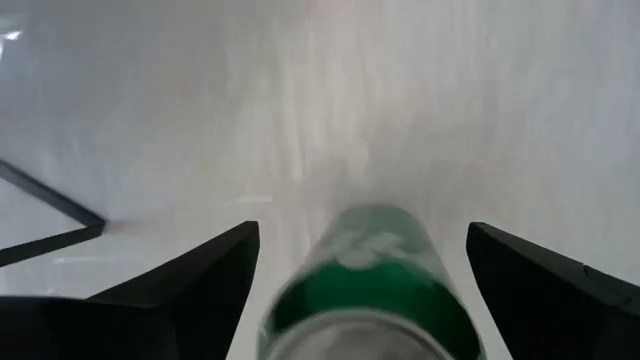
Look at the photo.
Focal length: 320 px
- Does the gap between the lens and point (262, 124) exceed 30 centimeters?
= No
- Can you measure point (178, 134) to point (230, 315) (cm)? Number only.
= 15.9
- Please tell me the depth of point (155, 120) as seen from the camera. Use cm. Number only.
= 21.4
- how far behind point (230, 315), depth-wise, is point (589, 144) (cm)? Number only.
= 9.0
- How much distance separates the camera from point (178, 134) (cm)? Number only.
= 21.3
